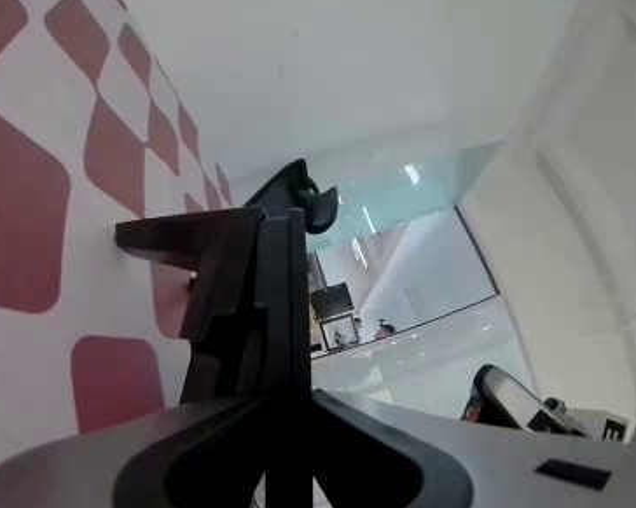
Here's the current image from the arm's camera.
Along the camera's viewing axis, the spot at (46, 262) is 7.6 cm out.
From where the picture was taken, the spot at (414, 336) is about 207.2 cm away.
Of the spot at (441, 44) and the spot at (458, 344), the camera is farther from the spot at (458, 344).
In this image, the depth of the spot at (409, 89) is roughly 109.9 cm.
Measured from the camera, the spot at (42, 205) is 8.0 cm away.
